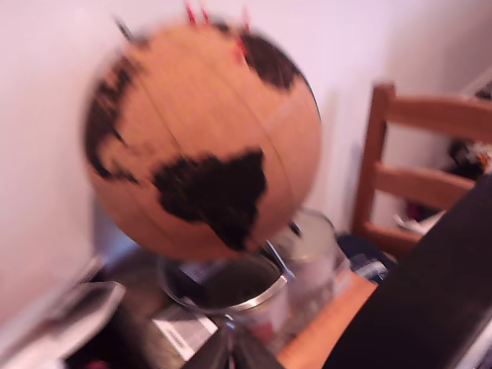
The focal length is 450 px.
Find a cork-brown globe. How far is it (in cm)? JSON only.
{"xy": [200, 138], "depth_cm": 34.8}
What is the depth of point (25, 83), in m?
0.444
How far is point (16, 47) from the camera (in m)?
0.425
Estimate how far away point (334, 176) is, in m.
0.897
